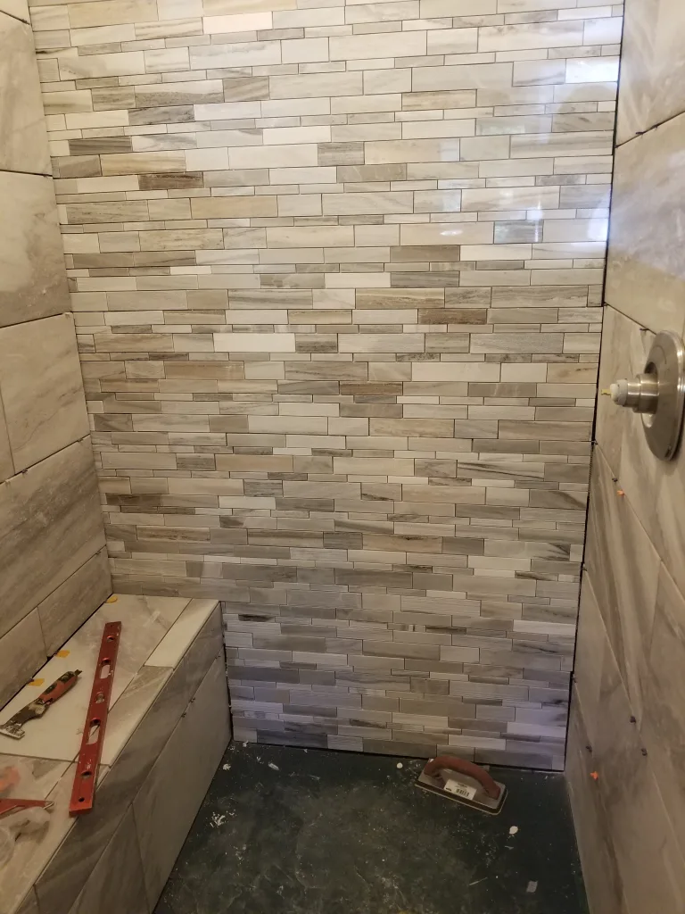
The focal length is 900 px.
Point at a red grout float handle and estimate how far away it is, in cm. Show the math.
Position in the image: (463, 769)
Endpoints: (431, 760), (499, 788)
Span in the image = sqrt((499 - 431)**2 + (788 - 760)**2) = 74 px
Physical span ~ 18.6 cm
Depth = focal length * physical span / span in the image = 900 * 18.6 / 74 = 226.2 cm
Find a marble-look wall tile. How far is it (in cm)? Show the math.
Position in the image: (623, 577)
Endpoints: (598, 449), (640, 718)
Span in the image = sqrt((640 - 598)**2 + (718 - 449)**2) = 272 px
Physical span ~ 53.3 cm
Depth = focal length * physical span / span in the image = 900 * 53.3 / 272 = 176.4 cm
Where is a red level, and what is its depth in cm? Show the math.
Position in the image: (95, 721)
Endpoints: (75, 814), (113, 622)
Span in the image = sqrt((113 - 75)**2 + (814 - 622)**2) = 196 px
Physical span ~ 41.4 cm
Depth = focal length * physical span / span in the image = 900 * 41.4 / 196 = 190.1 cm
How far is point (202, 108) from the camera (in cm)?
199.8
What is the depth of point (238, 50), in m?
1.954
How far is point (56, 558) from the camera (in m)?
2.134
